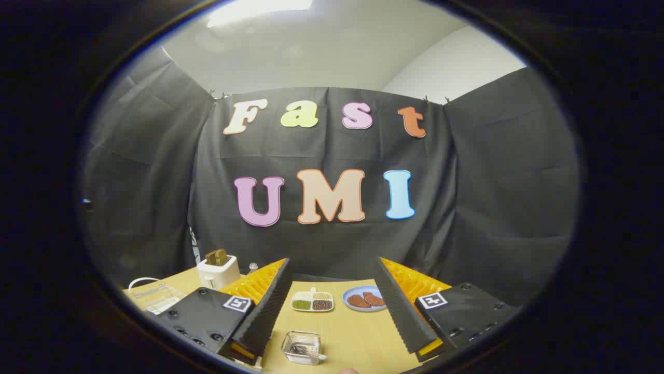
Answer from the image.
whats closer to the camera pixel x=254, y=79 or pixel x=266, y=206 pixel x=266, y=206
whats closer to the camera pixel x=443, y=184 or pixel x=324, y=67 pixel x=443, y=184
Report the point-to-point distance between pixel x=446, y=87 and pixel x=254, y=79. 175.5cm
